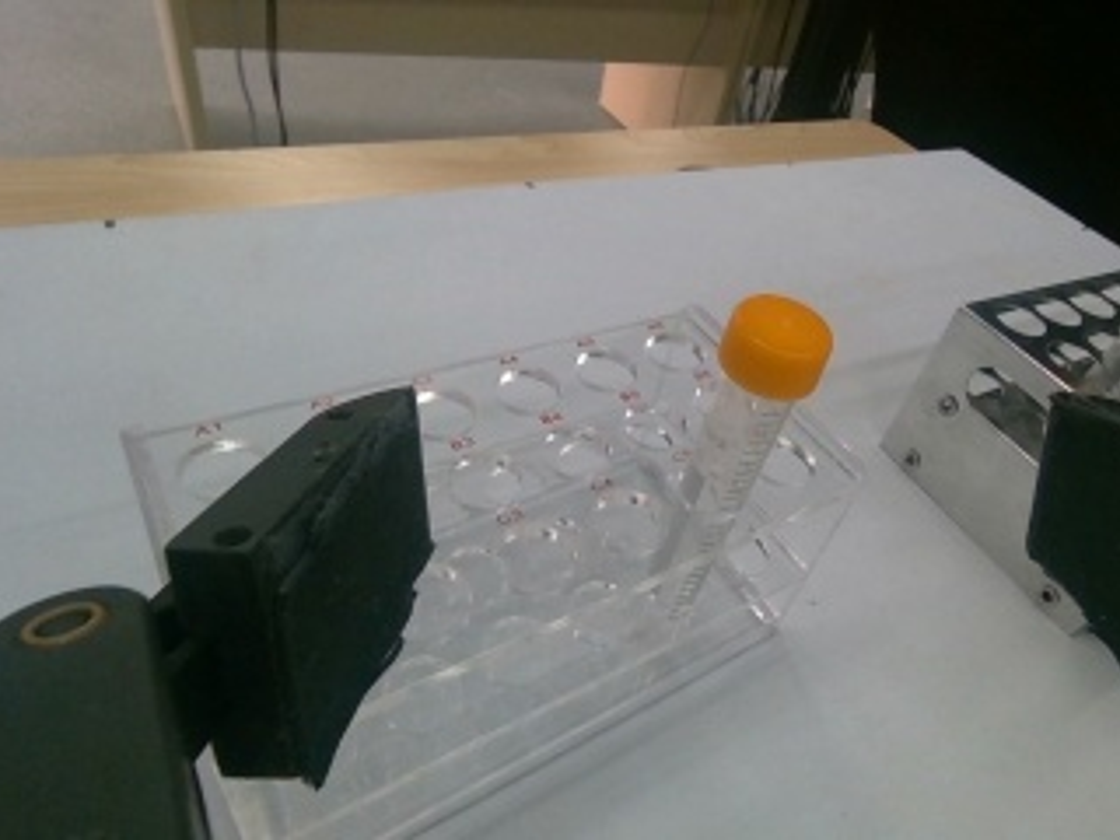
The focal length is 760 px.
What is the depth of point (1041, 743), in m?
0.234
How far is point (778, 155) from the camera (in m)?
0.590
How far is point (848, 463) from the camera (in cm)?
19.9
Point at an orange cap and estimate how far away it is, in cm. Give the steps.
Position in the image: (778, 334)
Edge pixels: (730, 328), (820, 366)
Size in the image = √((820 - 730)² + (366 - 328)²) = 98 px
Physical size ≈ 1.9 cm
Distance from the camera = focal length × physical size / size in the image = 760 × 1.9 / 98 = 14.7 cm
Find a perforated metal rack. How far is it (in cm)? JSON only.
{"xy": [1023, 341], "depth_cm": 26.5}
